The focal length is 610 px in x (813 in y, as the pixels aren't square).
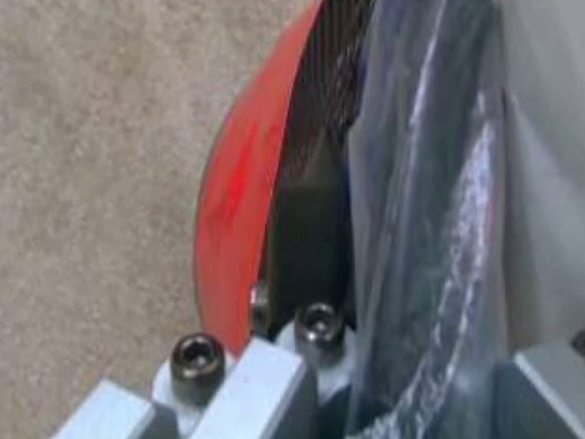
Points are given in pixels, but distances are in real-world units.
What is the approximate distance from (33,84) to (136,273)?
126mm

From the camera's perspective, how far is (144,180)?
0.434m

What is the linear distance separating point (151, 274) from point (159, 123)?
0.281 feet

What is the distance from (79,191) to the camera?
0.419 meters

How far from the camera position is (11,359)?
38.3cm

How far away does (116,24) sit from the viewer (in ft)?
1.500

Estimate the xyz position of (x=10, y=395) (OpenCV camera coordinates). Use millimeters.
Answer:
(-173, 80, 378)

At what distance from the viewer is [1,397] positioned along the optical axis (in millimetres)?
377

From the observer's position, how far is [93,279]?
408mm

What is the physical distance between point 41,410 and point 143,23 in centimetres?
22.1

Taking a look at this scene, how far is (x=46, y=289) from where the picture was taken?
1.308 ft

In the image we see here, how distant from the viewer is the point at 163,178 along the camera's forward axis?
438 mm

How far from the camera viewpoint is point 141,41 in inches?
18.10

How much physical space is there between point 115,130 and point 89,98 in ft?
0.086

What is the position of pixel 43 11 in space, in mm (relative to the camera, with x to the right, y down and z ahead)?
(-184, -115, 444)

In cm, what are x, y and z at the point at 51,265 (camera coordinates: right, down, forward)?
(-15.8, 2.2, 40.3)

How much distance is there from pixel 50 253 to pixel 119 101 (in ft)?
0.314
